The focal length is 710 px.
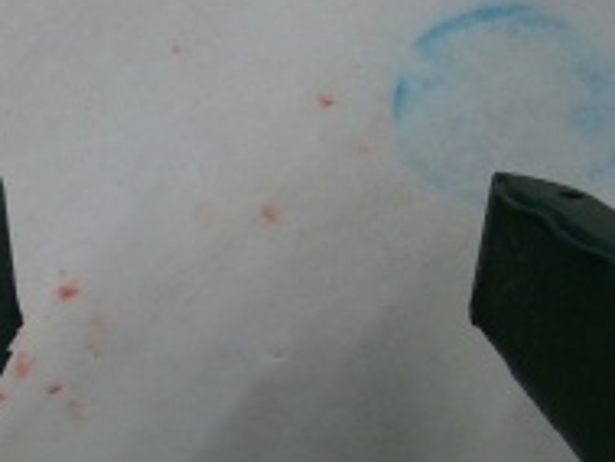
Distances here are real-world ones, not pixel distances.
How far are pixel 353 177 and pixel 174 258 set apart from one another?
0.040 metres

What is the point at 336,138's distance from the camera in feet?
0.501

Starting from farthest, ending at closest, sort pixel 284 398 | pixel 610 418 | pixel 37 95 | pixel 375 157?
pixel 37 95 > pixel 375 157 > pixel 284 398 > pixel 610 418

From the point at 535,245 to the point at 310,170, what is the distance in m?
0.064

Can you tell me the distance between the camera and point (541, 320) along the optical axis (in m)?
0.095

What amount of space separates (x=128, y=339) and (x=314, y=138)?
58 mm

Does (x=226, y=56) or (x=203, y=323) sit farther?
(x=226, y=56)

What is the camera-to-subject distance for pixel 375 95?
0.156 m

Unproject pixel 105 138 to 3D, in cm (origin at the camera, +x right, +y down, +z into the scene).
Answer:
(-4.8, -2.2, 16.3)

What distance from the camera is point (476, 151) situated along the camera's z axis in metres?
0.146

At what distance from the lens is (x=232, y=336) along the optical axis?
136 millimetres

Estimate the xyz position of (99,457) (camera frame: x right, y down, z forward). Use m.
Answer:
(-0.039, 0.043, 0.128)

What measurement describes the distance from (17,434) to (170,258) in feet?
0.154

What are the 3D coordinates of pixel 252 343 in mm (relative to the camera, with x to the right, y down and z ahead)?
(-11, 22, 134)

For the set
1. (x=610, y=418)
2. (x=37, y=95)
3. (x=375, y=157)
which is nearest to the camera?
(x=610, y=418)

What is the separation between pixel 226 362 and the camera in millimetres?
133

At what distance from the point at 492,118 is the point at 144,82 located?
79mm

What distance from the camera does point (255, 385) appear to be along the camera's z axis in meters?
0.130

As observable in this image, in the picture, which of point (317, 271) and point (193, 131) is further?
point (193, 131)

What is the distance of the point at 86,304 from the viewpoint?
5.64 inches

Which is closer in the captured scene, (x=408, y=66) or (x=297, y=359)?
(x=297, y=359)

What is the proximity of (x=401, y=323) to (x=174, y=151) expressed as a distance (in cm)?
6.4

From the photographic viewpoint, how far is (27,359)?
0.139 m
